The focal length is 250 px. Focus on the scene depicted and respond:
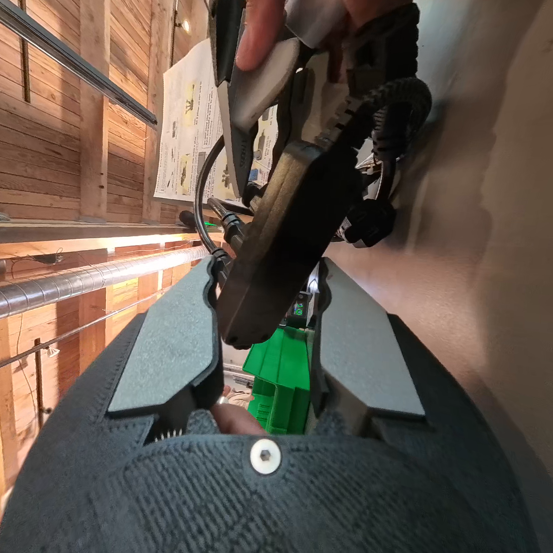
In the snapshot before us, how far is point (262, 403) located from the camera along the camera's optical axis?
0.61 metres

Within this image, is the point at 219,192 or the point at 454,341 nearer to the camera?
the point at 454,341

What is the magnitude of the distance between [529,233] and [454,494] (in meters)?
0.07

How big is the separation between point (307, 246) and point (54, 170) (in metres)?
3.62

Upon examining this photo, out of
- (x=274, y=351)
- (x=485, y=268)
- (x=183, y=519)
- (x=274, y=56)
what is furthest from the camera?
(x=274, y=351)

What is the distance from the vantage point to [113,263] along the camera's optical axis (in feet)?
8.89

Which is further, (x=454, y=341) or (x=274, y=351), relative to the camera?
(x=274, y=351)

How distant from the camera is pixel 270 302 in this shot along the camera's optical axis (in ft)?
0.47

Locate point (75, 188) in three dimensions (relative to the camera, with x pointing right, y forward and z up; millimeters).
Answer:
(-2358, 2893, 1036)

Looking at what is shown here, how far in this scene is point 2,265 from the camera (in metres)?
1.94

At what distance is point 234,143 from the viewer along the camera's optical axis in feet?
0.50

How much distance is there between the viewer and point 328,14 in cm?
13.0

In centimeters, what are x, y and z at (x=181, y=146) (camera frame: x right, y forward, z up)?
(-20.3, 53.3, 27.6)

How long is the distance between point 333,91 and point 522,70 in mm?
90

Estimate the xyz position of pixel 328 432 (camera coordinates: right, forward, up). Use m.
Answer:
(0.011, 0.056, -0.035)

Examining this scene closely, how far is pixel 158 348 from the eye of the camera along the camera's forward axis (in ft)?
0.25

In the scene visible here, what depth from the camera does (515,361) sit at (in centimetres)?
6.7

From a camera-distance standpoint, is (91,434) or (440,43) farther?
(440,43)

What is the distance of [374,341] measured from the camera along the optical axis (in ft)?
0.27

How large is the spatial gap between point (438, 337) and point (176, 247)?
17.044 ft

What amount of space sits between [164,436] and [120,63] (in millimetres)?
4727

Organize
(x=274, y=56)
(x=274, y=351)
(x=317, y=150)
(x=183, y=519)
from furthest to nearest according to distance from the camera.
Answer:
1. (x=274, y=351)
2. (x=274, y=56)
3. (x=317, y=150)
4. (x=183, y=519)

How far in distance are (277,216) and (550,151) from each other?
85mm
